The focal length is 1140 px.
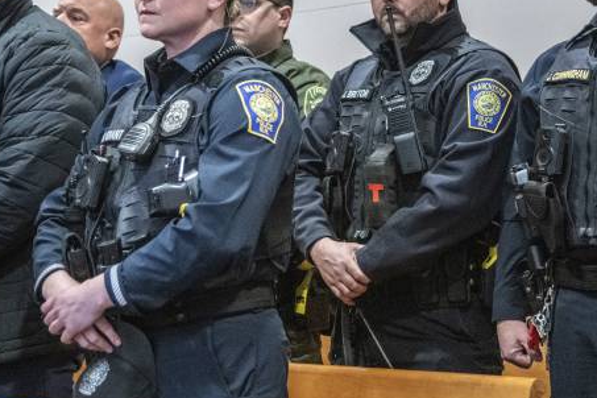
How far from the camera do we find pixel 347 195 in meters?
3.12

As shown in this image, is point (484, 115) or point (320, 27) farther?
point (320, 27)

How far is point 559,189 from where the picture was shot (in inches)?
101

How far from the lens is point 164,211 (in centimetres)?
218

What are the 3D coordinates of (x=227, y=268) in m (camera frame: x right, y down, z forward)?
(-0.13, 0.13, 2.14)

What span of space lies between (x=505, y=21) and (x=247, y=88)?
7.83ft

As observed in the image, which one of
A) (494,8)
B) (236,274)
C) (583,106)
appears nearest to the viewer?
(236,274)

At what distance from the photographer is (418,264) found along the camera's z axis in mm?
2862

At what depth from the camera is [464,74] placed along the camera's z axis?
2.99 meters

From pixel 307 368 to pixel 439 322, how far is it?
0.53 m

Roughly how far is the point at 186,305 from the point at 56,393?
637mm

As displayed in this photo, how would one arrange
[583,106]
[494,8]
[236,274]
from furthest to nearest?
[494,8] > [583,106] > [236,274]

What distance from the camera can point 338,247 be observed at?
2968 millimetres

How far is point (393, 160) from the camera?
299cm

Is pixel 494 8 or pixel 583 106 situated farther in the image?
pixel 494 8

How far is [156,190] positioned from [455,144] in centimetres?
97

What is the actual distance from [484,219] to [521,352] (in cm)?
40

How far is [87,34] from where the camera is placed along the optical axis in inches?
181

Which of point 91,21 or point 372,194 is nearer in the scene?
point 372,194

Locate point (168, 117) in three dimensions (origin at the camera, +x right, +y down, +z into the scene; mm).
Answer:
(-263, -163, 2283)

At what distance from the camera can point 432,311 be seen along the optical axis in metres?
2.92

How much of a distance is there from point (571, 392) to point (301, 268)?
1117 millimetres

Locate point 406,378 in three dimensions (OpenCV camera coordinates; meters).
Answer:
(0.22, 0.37, 2.37)
